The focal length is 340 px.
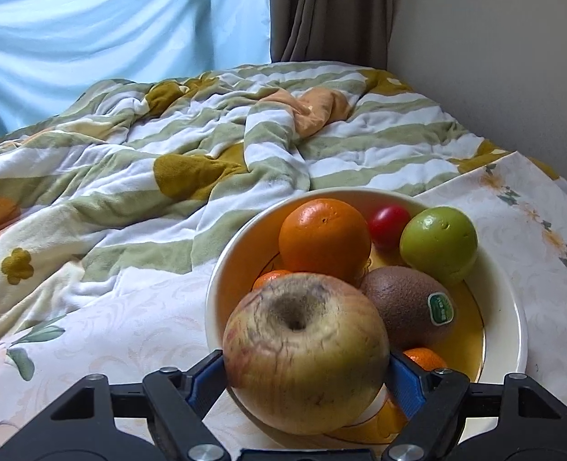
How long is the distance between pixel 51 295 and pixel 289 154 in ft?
1.556

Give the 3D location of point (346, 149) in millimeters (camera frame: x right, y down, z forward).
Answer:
(135, -179, 721)

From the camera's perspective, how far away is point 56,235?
19.43 inches

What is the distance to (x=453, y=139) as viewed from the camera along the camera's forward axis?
2.423 feet

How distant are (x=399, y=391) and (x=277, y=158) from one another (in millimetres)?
483

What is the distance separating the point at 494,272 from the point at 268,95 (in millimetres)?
760

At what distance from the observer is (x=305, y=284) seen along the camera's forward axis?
0.131 m

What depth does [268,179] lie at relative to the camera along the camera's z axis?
0.506 metres

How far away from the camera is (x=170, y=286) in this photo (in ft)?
0.810

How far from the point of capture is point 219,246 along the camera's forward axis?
43.3 cm

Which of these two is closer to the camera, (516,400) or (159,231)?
(516,400)

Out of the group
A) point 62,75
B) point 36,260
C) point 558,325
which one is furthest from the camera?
point 62,75

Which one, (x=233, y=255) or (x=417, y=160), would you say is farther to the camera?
(x=417, y=160)

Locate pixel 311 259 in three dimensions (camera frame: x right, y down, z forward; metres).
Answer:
(0.016, 0.017, 0.198)

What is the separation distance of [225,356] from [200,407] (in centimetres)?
2.7

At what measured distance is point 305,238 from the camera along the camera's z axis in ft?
0.653

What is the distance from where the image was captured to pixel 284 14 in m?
1.104

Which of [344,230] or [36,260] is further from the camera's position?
[36,260]

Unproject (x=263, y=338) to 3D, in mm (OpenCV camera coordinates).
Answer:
(-8, 39, 118)

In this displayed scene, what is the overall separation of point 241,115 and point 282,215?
1.939 feet

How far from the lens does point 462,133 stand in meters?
0.749

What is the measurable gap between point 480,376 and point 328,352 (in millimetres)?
130

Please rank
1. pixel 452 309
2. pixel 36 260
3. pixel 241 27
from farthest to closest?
pixel 241 27, pixel 36 260, pixel 452 309
